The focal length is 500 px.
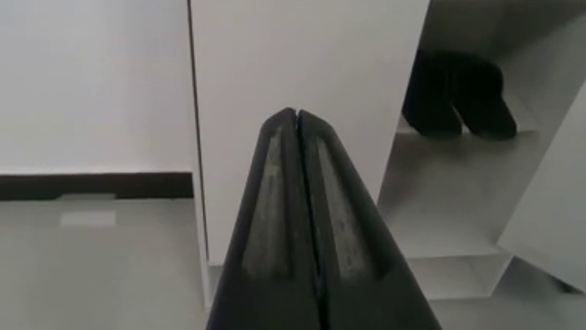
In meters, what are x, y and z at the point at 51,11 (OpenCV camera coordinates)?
(-0.344, -0.218, 0.677)

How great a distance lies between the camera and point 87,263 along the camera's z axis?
2.731 feet

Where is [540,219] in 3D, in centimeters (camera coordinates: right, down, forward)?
(33.5, 7.3, 70.5)

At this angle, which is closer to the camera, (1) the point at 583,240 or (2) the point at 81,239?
(1) the point at 583,240

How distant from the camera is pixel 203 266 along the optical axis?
719mm

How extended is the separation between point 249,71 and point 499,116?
355 mm

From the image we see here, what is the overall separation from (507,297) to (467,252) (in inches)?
6.38

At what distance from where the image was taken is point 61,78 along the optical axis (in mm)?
753

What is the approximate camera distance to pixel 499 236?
0.760 m

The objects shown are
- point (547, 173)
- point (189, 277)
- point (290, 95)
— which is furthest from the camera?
point (189, 277)

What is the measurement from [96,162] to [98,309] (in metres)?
0.260

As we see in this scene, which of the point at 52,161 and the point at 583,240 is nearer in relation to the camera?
the point at 583,240

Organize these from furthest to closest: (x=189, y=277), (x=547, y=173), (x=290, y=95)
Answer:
(x=189, y=277) → (x=547, y=173) → (x=290, y=95)

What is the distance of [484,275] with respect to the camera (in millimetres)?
827

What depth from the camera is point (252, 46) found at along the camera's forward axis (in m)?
0.486

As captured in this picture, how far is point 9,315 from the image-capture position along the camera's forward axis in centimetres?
75.3

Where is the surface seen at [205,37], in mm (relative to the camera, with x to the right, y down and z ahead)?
(-85, -123, 472)

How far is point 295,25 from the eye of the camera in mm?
476

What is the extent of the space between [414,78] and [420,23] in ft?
0.766

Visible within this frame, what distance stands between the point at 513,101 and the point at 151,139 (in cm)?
57.5

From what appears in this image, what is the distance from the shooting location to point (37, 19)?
2.236 ft

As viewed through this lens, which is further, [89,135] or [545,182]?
[89,135]

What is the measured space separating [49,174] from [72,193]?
2.19 inches
